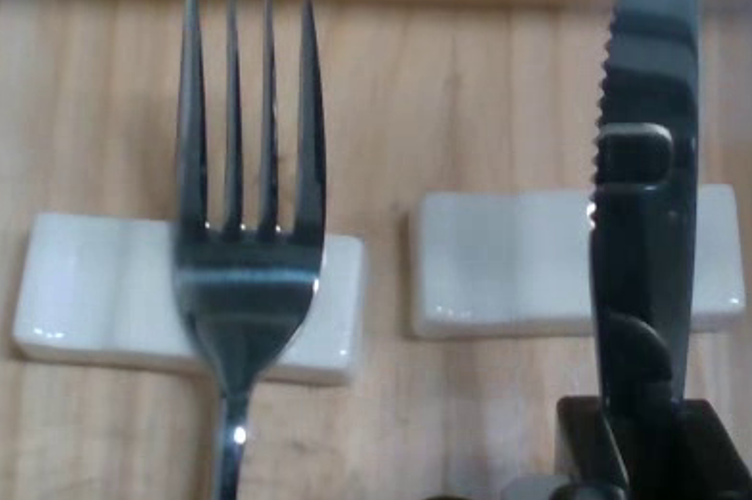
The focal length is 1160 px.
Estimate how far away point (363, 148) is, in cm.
28.0
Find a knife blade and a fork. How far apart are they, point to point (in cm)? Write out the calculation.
Knife blade: at (645, 184), depth ≈ 16.8 cm
Fork: at (244, 276), depth ≈ 24.8 cm
Difference in the image plane ≈ 7.2 cm
Depth difference = 24.8 - 16.8 = 8.0 cm
Distance = √(difference in the image plane² + depth difference²) = √(7.2² + 8.0²) = 10.8 cm
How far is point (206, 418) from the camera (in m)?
0.262
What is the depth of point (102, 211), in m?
0.273
